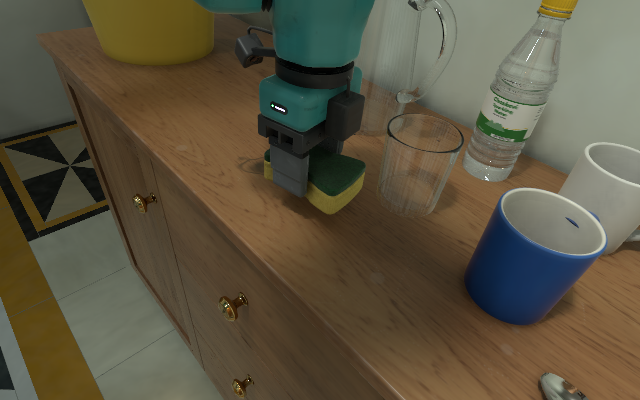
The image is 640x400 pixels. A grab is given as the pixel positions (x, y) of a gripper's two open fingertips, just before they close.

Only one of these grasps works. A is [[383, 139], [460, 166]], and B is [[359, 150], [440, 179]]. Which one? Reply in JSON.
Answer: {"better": "A", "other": "slips"}

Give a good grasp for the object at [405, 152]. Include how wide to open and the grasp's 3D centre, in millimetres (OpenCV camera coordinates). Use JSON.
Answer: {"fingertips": [[378, 145], [460, 166]], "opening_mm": 90, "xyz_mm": [108, -48, 411]}

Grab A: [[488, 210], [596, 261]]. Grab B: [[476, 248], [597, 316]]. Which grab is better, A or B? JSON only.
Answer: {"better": "A", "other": "slips"}

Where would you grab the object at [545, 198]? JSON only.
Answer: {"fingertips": [[483, 217], [592, 276]]}

